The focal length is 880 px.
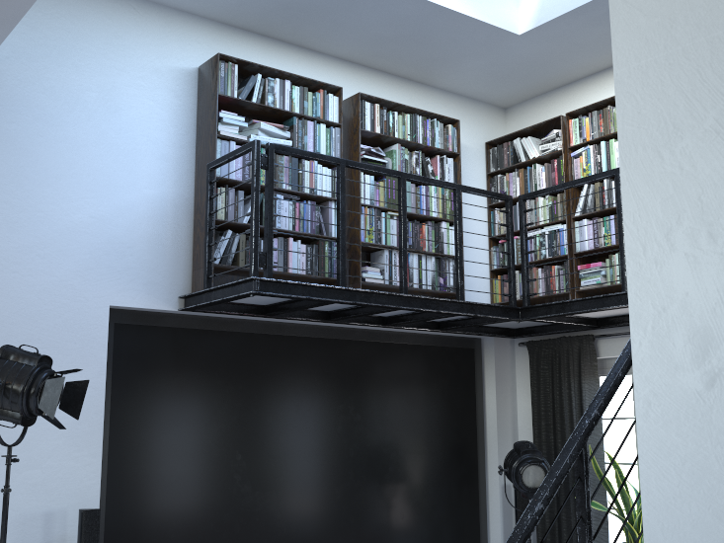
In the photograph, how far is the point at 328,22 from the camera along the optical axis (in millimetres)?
6241

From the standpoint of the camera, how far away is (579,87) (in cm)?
732

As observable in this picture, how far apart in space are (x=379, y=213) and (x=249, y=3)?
5.79 feet

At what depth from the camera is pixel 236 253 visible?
580 centimetres

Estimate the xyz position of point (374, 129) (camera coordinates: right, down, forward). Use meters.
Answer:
(0.10, -1.08, 6.66)

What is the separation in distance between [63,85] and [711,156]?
499cm

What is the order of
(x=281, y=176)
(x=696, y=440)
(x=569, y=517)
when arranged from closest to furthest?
(x=696, y=440), (x=281, y=176), (x=569, y=517)

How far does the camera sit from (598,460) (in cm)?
670

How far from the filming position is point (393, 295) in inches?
222

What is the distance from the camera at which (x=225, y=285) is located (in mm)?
5237

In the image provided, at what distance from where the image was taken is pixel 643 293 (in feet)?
4.02

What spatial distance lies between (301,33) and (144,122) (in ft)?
4.65

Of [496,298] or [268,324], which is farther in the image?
[496,298]

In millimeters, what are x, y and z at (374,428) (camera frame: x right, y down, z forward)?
(98, 1202, 6701)

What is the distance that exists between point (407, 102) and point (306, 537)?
3.53m

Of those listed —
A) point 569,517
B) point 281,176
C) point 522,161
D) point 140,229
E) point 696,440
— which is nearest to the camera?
point 696,440

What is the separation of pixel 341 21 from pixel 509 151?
206 cm

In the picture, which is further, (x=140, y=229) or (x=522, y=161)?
(x=522, y=161)

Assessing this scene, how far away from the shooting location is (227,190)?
213 inches

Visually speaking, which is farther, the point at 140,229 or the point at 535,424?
the point at 535,424

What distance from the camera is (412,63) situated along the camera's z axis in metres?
6.97

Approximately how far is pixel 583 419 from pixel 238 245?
3.68 meters

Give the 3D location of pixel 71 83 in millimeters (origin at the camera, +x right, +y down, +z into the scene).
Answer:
(-1836, -1189, 5490)
